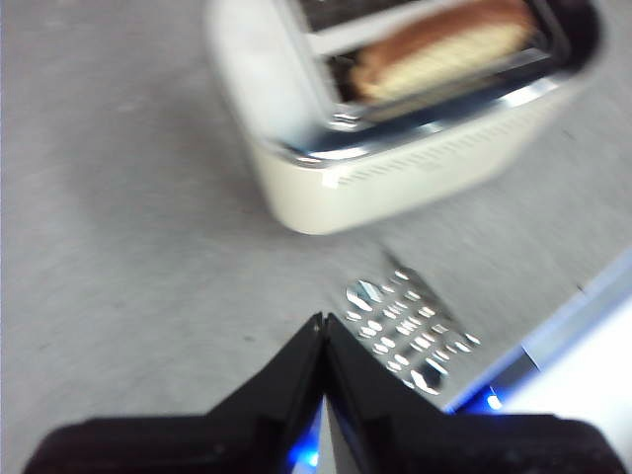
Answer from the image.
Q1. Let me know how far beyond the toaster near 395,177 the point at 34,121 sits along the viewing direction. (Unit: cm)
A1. About 13 cm

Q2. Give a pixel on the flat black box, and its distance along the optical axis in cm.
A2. I can't spot any flat black box.

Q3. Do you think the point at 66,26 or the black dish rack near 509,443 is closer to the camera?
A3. No black dish rack in view, so I can't say.

